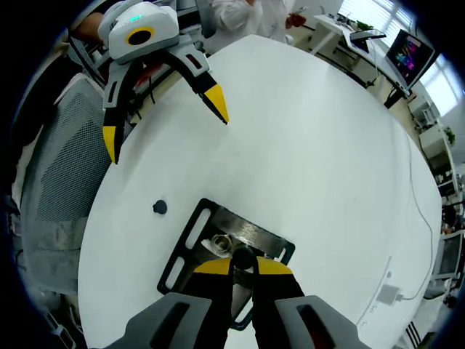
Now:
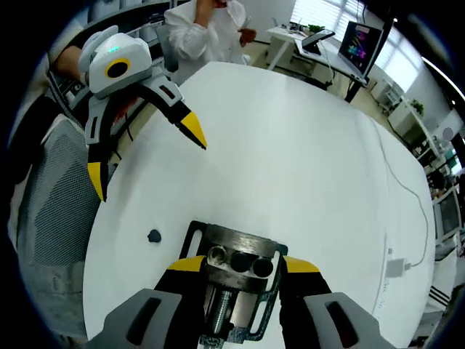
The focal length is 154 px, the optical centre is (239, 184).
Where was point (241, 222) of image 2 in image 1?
[253, 212]
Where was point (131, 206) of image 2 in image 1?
[141, 171]
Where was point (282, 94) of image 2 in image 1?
[322, 82]
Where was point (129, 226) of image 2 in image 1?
[136, 192]
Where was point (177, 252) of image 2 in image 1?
[181, 228]
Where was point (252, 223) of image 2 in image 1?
[264, 214]
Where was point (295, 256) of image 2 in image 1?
[298, 257]
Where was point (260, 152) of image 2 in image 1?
[289, 139]
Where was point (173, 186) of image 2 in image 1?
[189, 158]
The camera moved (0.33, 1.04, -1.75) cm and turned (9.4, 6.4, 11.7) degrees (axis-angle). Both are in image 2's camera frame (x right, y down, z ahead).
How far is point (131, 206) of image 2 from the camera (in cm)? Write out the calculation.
Match in image 1: (141, 171)
Lens distortion: too large to triangulate
Depth by eye ≈ 19.2 cm
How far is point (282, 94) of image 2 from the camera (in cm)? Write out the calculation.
Match in image 1: (322, 82)
Lens distortion: too large to triangulate
Depth by eye ≈ 33.9 cm
